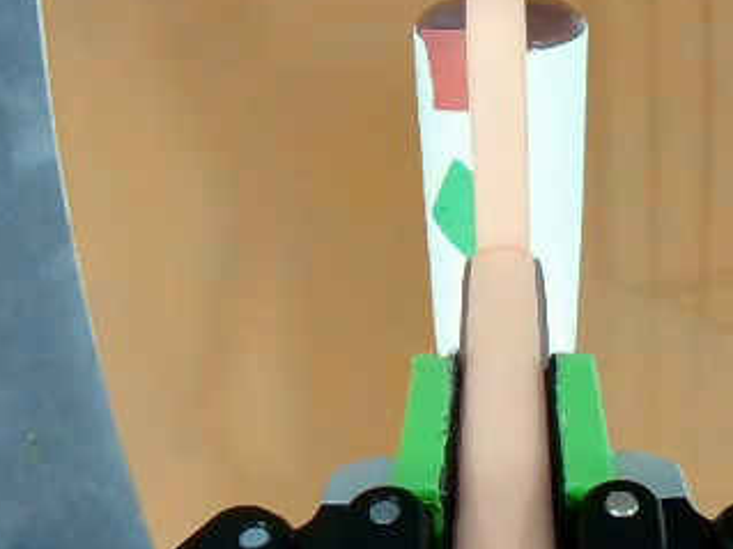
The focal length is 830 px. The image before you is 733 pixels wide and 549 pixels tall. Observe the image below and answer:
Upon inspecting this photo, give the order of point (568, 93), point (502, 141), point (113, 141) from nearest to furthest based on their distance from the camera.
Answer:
point (502, 141)
point (568, 93)
point (113, 141)

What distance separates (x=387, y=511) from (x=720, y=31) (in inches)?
15.60

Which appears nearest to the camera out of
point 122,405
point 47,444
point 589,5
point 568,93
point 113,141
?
point 568,93

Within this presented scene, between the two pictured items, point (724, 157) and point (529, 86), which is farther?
point (724, 157)

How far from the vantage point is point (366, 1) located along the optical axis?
424mm

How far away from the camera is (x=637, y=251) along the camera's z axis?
462 mm

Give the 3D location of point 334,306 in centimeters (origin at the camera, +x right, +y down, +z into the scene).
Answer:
(-1.9, 1.9, 48.8)

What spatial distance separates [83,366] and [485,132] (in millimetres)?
1469

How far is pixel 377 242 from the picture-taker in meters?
0.472

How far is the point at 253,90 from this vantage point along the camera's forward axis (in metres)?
0.446

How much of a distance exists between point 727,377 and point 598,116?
191mm

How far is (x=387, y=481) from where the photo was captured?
11.5 centimetres

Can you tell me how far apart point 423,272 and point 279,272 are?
0.084 metres

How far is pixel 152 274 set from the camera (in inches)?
19.30

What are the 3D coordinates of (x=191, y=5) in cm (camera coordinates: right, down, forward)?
(-9.8, -14.3, 43.2)

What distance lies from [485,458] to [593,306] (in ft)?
1.231

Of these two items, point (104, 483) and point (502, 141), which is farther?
point (104, 483)

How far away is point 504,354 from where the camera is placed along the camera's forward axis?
13.5 centimetres

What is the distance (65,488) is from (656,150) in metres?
1.494

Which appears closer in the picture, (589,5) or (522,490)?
(522,490)

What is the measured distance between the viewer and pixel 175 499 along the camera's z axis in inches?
21.64

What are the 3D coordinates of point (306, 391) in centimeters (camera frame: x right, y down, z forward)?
(-3.8, 7.2, 51.1)

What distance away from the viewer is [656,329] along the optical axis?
480 mm
